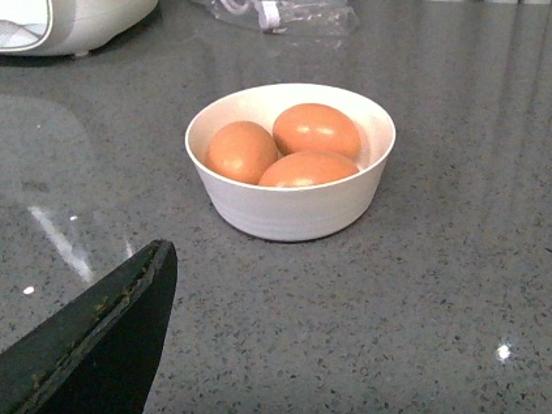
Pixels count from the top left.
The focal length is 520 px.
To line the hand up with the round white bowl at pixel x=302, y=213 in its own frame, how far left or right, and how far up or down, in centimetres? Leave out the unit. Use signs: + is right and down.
[-2.6, 9.3]

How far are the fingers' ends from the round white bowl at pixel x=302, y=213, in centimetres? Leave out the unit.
16.5

